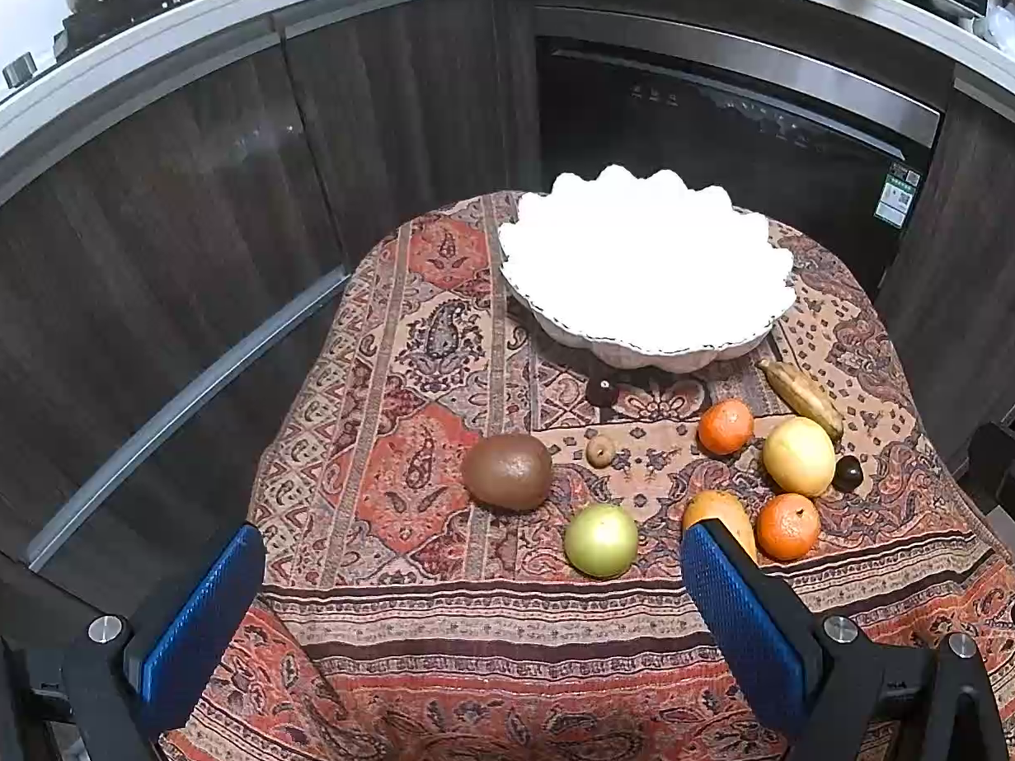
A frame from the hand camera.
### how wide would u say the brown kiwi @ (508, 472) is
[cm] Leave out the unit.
6.1

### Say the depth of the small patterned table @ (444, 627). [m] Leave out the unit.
0.301

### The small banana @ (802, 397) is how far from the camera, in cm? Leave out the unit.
36.2

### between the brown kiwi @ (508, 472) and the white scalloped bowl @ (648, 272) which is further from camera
white scalloped bowl

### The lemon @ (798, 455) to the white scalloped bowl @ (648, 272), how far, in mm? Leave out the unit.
263

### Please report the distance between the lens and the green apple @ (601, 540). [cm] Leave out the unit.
29.5

